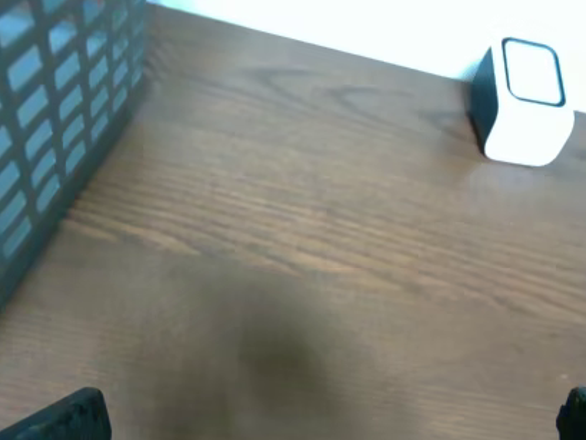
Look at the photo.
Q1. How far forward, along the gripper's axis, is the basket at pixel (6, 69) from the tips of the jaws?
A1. 0.154 meters.

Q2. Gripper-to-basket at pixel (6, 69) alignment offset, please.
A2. 0.148 meters to the left; 0.054 meters up.

